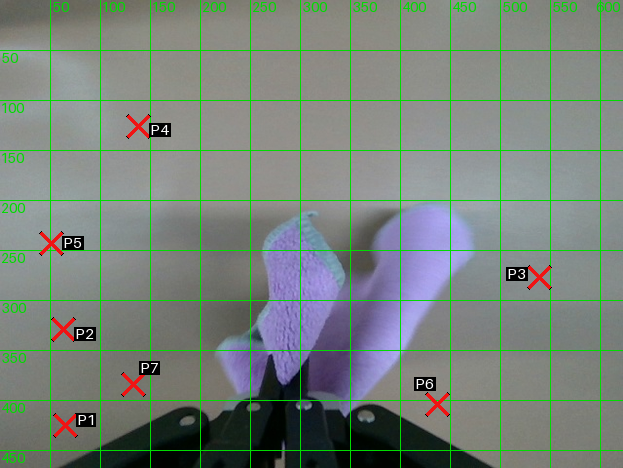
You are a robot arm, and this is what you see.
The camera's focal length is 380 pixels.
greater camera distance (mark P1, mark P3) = mark P1
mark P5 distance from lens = 36.1 cm
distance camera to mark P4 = 35.0 cm
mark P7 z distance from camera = 35.5 cm
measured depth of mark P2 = 36.1 cm
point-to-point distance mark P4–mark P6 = 36.9 cm
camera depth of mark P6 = 32.5 cm
